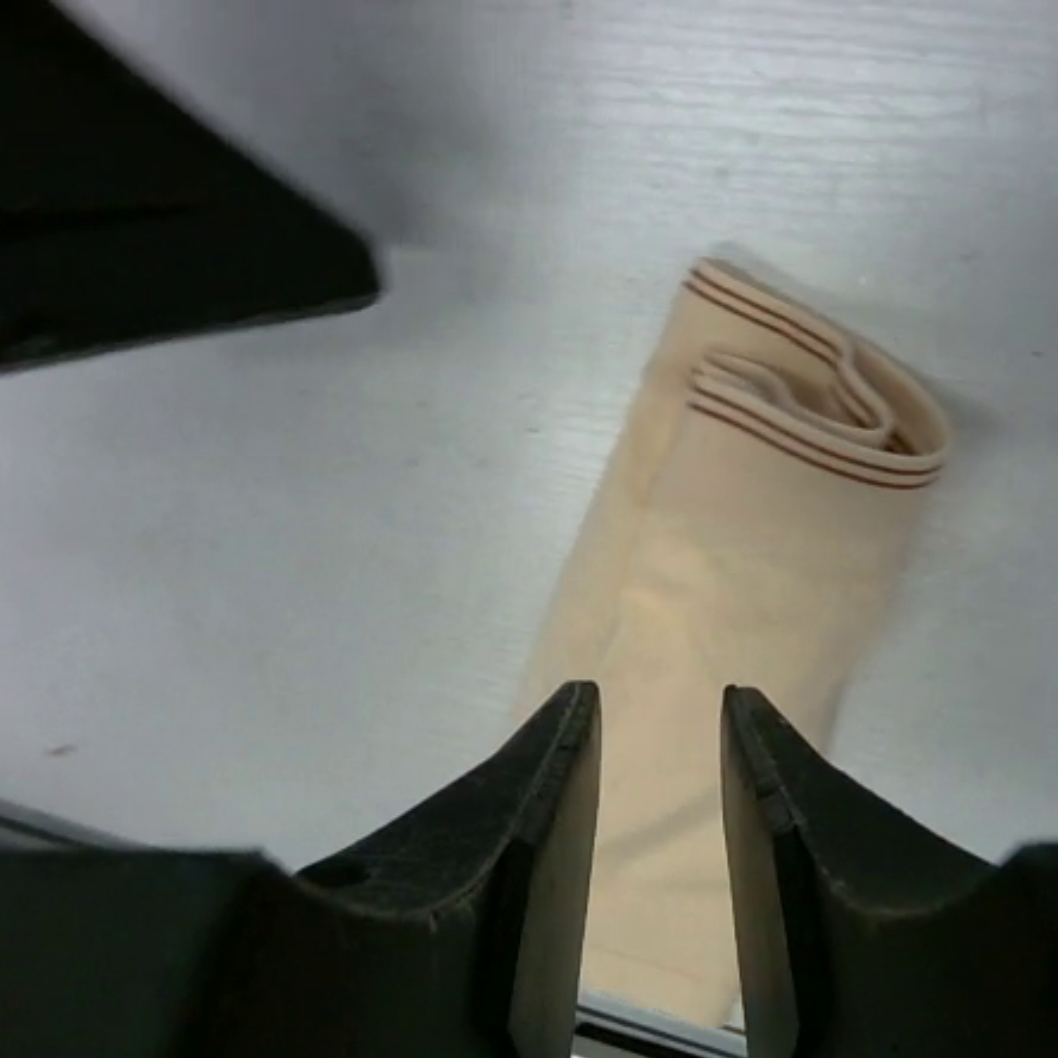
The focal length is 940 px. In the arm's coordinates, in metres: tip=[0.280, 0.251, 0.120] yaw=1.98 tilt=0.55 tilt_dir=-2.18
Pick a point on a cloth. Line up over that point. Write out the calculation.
Cloth: at (742, 545)
Where the gripper would land: (770, 488)
Error right in the picture ≈ -0.007 m
Error up in the picture ≈ -0.019 m
Picture right, in the arm's axes = (cos(yaw), sin(yaw)) = (cos(1.98), sin(1.98)) = (-0.398, 0.917)
Picture up, in the arm's axes = (-sin(yaw), cos(yaw)) = (-0.917, -0.398)
Move = error right × picture right + error up × picture up = -0.007 × (-0.398, 0.917) + (-0.019) × (-0.917, -0.398) = (0.020, 0.001) m
New position = tip + move = (0.280, 0.251) + (0.020, 0.001) = (0.300, 0.252) m
Length of the move = √(0.020² + 0.001²) = 0.02002 m
Lined up to begin with (within 0.02 m)? 0.02002 ≥ 0.02, so no
